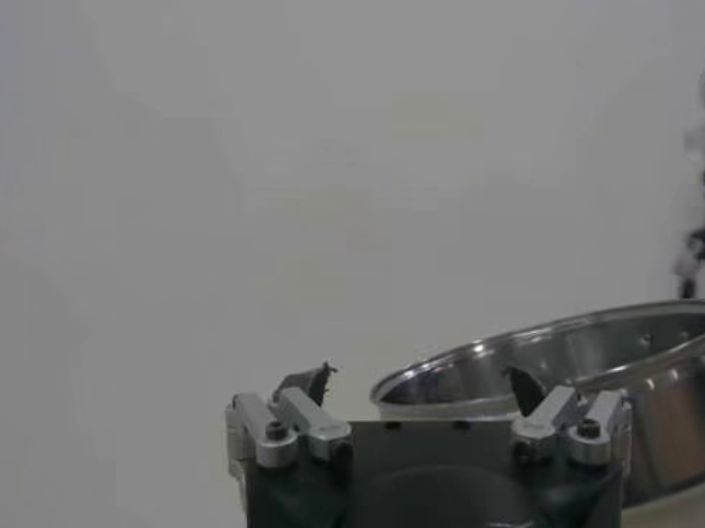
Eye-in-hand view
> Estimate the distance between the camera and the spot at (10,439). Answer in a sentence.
The distance from the camera to the spot at (10,439) is 60.0 cm.
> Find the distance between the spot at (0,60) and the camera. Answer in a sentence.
Measured from the camera, the spot at (0,60) is 63.5 cm away.
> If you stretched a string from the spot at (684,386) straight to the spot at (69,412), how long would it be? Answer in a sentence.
Measured point to point, the spot at (684,386) and the spot at (69,412) are 66.0 cm apart.
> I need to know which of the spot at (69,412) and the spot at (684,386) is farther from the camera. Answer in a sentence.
Of the spot at (69,412) and the spot at (684,386), the more remote from the camera is the spot at (69,412).
